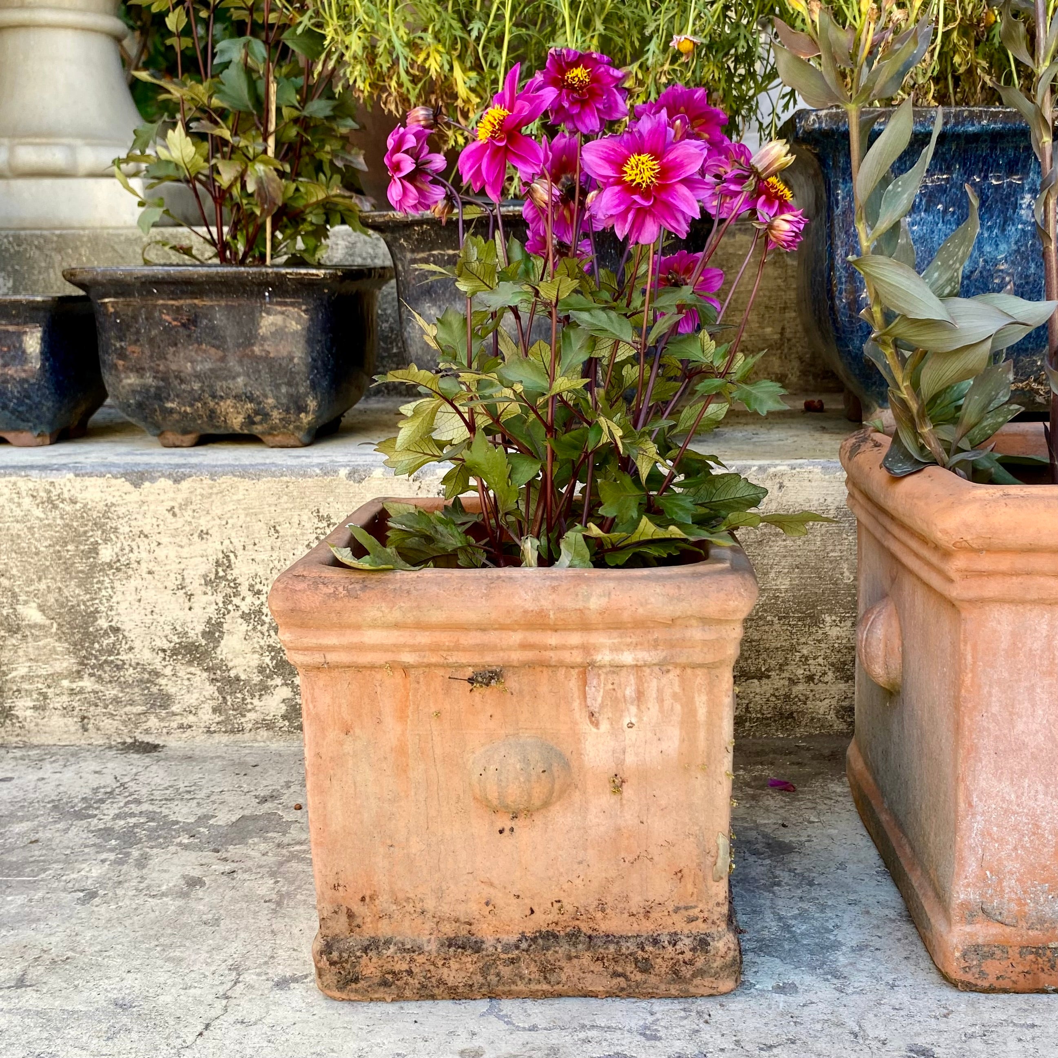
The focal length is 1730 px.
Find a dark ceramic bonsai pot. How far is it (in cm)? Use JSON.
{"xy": [234, 347], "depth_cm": 189.3}
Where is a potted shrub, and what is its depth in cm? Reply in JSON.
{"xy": [549, 592], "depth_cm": 126.2}
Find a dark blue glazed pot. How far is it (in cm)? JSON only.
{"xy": [929, 221], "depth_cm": 171.5}
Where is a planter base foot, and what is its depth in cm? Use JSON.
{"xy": [531, 965], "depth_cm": 133.0}
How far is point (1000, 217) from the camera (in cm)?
171.3
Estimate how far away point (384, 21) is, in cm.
182.1
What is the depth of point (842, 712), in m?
1.823
